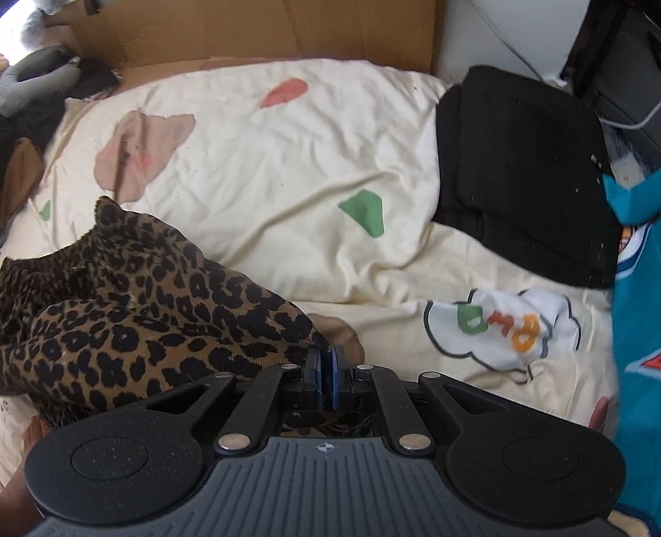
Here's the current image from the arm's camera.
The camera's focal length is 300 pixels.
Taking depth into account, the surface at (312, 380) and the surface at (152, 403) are two inches apart.
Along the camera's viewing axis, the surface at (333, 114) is fourteen inches out.
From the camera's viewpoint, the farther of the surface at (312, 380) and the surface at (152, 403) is the surface at (312, 380).
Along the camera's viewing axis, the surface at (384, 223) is twelve inches out.
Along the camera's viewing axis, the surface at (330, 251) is twelve inches out.
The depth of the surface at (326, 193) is thirteen inches.
